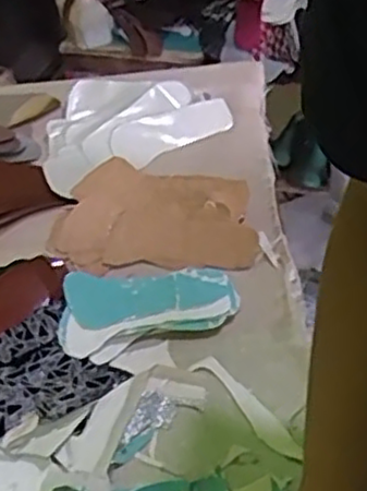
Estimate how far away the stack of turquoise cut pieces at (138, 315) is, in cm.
77.3
